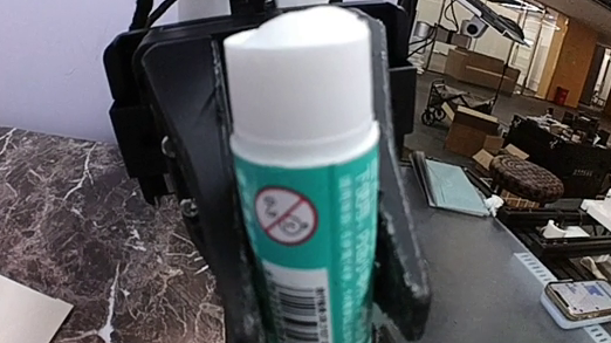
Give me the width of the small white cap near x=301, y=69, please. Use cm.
Around 2.0 cm, I'd say.

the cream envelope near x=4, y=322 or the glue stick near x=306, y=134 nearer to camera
That would be the glue stick.

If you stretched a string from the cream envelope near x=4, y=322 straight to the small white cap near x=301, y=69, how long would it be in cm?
Close to 39.0 cm.

